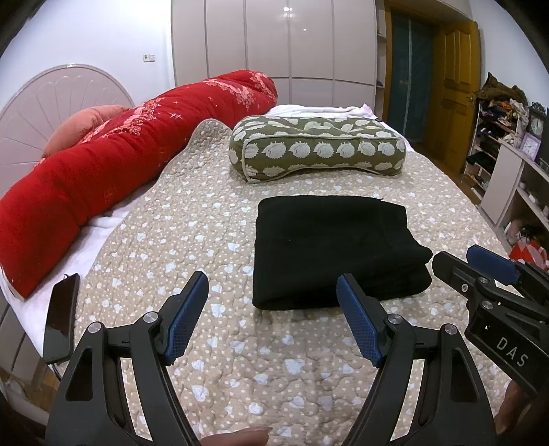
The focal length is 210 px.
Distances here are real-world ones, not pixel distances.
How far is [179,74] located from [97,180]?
2.19 meters

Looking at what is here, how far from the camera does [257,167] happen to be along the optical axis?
1.317 feet

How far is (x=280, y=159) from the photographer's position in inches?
15.31

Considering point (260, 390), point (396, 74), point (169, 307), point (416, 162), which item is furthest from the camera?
point (396, 74)

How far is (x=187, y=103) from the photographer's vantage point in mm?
518

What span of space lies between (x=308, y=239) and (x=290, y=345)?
0.11 meters

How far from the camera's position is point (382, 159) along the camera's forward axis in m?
0.40

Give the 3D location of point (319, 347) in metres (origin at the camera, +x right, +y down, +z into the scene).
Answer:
(0.046, 0.118, 0.175)

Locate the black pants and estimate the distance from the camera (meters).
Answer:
(329,250), 0.214 meters

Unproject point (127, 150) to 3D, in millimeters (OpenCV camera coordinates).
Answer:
(-314, -161, 361)

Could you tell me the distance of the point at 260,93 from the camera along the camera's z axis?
102.1 cm

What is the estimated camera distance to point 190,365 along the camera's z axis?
15.8cm

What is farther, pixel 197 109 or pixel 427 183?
pixel 197 109

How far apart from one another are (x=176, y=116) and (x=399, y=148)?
1.825 ft

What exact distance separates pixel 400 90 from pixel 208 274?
328.0 cm

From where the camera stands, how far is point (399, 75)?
1.97m

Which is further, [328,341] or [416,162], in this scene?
[416,162]

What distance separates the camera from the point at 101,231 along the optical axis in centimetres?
32.2
